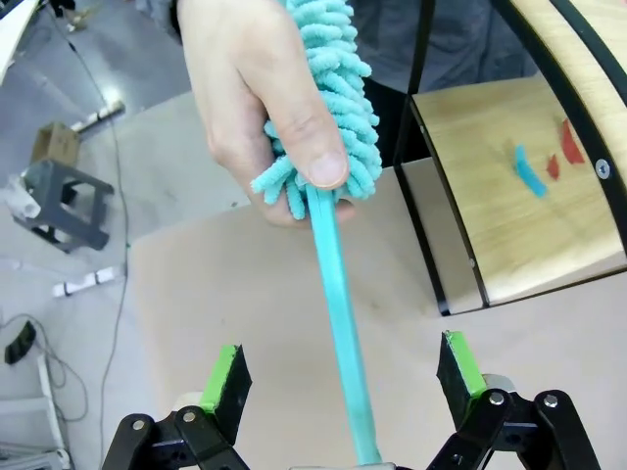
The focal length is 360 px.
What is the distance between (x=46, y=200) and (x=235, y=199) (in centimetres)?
81.1

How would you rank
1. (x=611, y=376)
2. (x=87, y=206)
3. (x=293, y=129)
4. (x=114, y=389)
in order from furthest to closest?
(x=87, y=206) > (x=114, y=389) > (x=611, y=376) > (x=293, y=129)

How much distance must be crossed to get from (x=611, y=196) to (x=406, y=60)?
0.47 metres

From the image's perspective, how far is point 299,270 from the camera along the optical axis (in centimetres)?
44.2

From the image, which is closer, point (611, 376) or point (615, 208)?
point (615, 208)

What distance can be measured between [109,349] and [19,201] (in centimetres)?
74.6

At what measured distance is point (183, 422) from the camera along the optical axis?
0.298 ft

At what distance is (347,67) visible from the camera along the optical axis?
147 millimetres

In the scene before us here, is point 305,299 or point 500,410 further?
point 305,299

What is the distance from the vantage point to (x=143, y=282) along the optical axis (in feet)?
1.52

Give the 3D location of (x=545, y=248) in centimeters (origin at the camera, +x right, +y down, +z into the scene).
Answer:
(19.2, 0.6, 25.8)

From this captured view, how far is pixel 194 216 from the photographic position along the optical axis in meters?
1.47

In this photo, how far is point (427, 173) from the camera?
1.496 feet

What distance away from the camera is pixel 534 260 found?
25.8 centimetres

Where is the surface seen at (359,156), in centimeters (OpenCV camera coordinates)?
(1.7, -3.5, 14.4)

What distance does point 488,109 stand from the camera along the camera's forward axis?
0.963 feet

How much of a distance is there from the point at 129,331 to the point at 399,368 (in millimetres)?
1335
